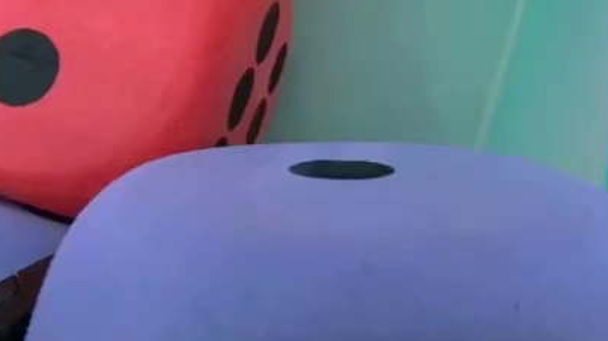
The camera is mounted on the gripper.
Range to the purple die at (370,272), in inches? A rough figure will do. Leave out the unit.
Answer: 2
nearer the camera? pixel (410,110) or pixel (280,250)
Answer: pixel (280,250)
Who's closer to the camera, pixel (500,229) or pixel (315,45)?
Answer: pixel (500,229)
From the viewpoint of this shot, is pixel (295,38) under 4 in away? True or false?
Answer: False.
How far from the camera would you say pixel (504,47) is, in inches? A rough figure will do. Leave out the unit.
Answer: 6
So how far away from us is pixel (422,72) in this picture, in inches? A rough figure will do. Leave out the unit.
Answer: 6
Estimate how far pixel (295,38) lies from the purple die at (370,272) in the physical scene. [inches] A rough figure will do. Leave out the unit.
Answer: 4
